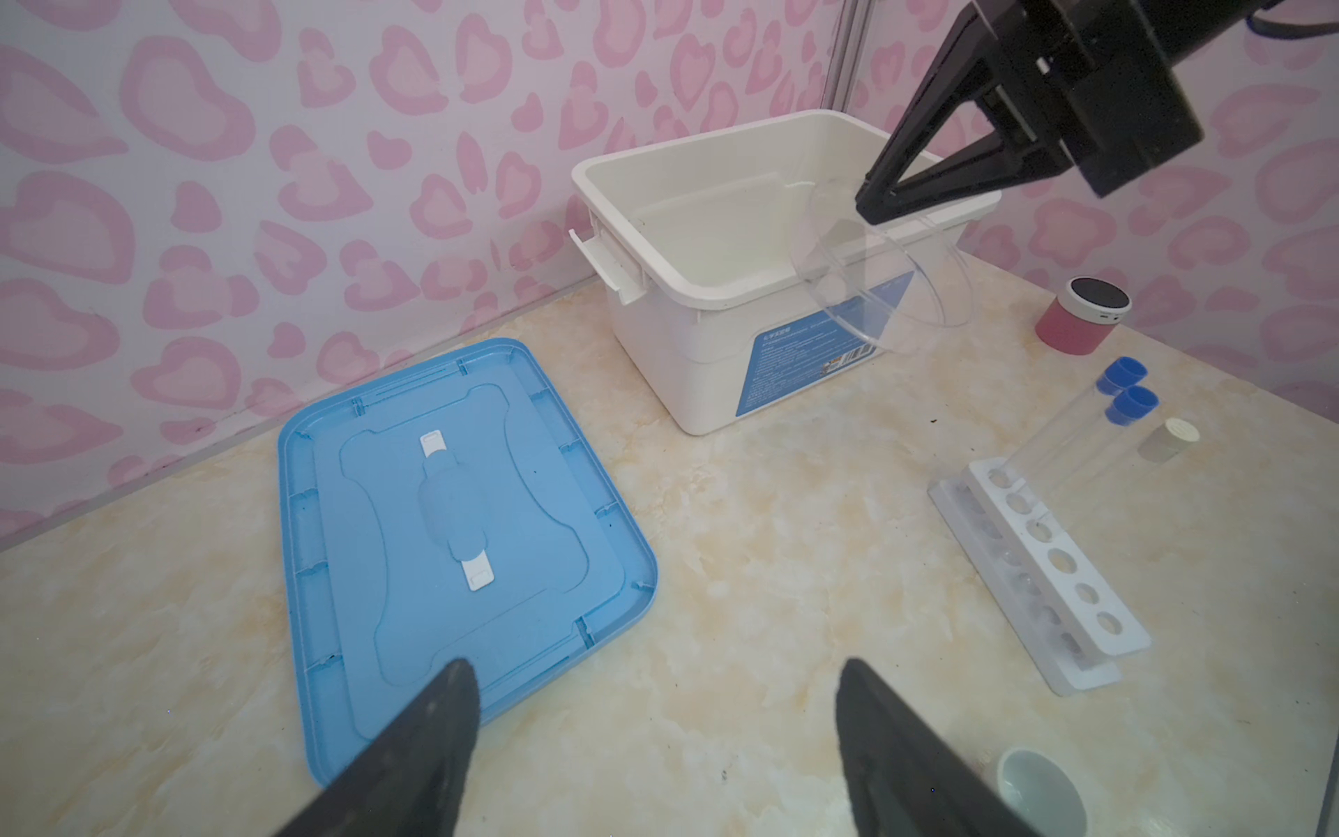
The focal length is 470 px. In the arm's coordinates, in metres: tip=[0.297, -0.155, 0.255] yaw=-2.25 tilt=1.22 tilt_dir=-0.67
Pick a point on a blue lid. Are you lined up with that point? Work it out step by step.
Blue lid: pixel (467, 545)
Going straight down, the gripper lands at: (646, 818)
Error right in the picture ≈ -0.145 m
Error up in the picture ≈ 0.162 m
Picture right, in the arm's axes = (cos(yaw), sin(yaw)) = (cos(-2.25), sin(-2.25)) = (-0.628, -0.778)
Picture up, in the arm's axes = (-sin(yaw), cos(yaw)) = (0.778, -0.628)
Move = error right × picture right + error up × picture up = -0.145 × (-0.628, -0.778) + 0.162 × (0.778, -0.628) = (0.217, 0.011) m
New position = tip + move = (0.297, -0.155) + (0.217, 0.011) = (0.514, -0.144) m
Length of the move = √(0.217² + 0.011²) = 0.217 m
Lined up (within 0.02 m)? 0.217 ≥ 0.02, so no
